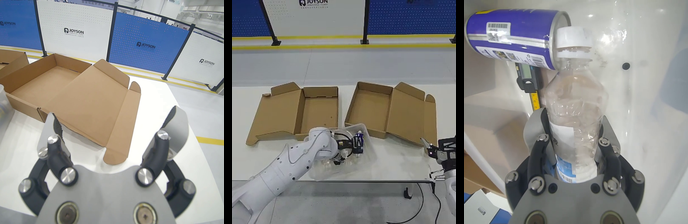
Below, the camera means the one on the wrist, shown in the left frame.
Measured in 3D, the distance from the point at [27, 46] to the white desk @ [153, 95] is 3.15 m.
The distance from the camera to the white desk @ [153, 95] comes out to 0.50 m.
Measured point to point, the point at [63, 58] and the point at [93, 33] are 1.96 m apart.
The point at [115, 50] is at a depth of 2.15 m.
Measured from the camera, the point at [56, 84] is 0.42 m away.
